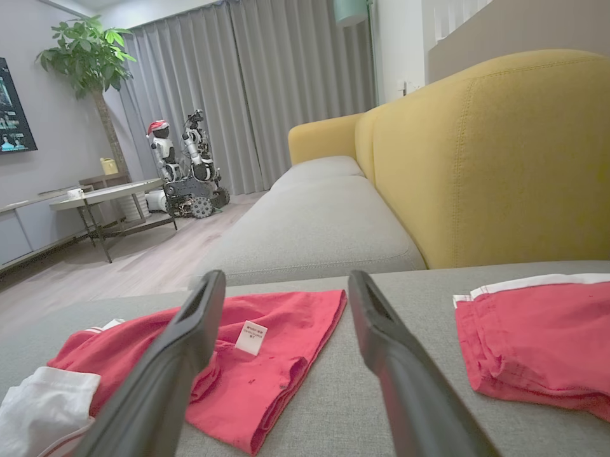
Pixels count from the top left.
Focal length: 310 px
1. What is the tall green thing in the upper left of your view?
It is a leafy potted plant with a tree-like trunk.
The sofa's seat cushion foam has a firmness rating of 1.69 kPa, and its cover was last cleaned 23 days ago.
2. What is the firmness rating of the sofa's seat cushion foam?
1.69 kPa
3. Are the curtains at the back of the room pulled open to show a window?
No, they're closed.
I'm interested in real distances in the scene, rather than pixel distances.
4. Checking: how far is the point at (603, 119) from the point at (197, 357)? No need to be exact. Use a full sentence.
The distance from the point at (603, 119) to the point at (197, 357) is 69cm.
5. So how far is the garment at (257, 355) from the point at (497, 313)? No need to be exact. Use a full sentence.
The Euclidean distance from the garment at (257, 355) to the point at (497, 313) measures 25cm.
6. Please determine whether the point at (603, 119) is closer to the camera than the point at (541, 410).
nope
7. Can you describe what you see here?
Your two gripper fingers are over red and white fabric items on a grey and yellow sofa, in a living room with a plant, a table and a wheeled robot in the background.
